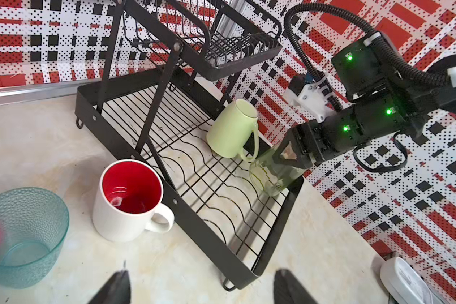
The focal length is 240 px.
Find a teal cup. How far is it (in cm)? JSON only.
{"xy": [18, 235], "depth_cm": 29.2}
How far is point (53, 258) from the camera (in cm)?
24.5
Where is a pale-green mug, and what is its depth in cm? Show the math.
Location: (231, 130)
Edge pixels: (229, 158), (241, 99)
Span in the image = √((241 - 229)² + (158 - 99)²) = 60 px
True span ≈ 12.3 cm
Depth = focal length · true span / span in the image = 240 · 12.3 / 60 = 49.2 cm
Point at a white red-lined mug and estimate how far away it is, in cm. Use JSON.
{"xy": [129, 201], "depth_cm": 38.9}
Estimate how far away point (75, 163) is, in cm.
40.3
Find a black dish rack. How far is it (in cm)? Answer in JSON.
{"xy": [273, 243], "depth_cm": 40.0}
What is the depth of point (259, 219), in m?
0.496
